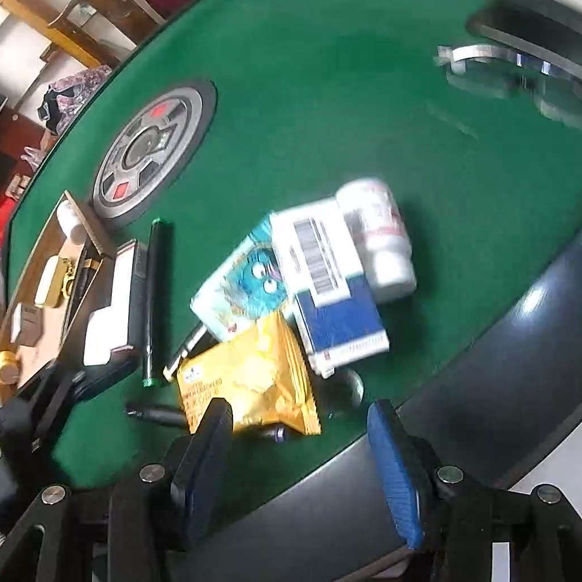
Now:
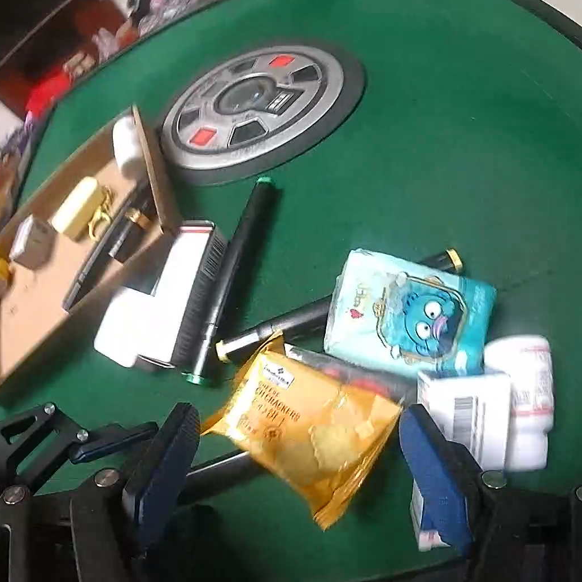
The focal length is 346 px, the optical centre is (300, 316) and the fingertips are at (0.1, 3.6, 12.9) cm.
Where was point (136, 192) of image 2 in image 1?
[86, 248]
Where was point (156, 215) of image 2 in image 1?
[99, 254]
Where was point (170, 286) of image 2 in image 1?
[118, 293]
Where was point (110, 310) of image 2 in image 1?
[87, 333]
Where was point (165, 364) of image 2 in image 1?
[127, 345]
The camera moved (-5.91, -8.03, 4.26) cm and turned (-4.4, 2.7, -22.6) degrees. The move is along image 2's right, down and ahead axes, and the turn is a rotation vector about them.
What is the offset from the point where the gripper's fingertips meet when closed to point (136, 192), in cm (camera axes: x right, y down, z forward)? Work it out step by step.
Same point in image 1: (86, 248)
Lens distortion: too large to triangulate
Depth by eye ≈ 26.6 cm
Right of the camera ≈ -14.4 cm
Down from the camera ≈ -11.0 cm
Offset = (right, down, depth) - fingertips = (-14.4, -11.0, 26.6) - (0.1, 3.6, 12.9) = (-14.5, -14.6, 13.7) cm
Is that point where the fingertips would close? no
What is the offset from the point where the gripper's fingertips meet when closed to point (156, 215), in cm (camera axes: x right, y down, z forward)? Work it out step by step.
Same point in image 1: (99, 254)
Lens distortion: too large to triangulate
Depth by eye ≈ 26.2 cm
Right of the camera ≈ -12.0 cm
Down from the camera ≈ -8.4 cm
Offset = (right, down, depth) - fingertips = (-12.0, -8.4, 26.2) - (0.1, 3.6, 12.9) = (-12.1, -12.0, 13.3) cm
Is that point where the fingertips would close? no
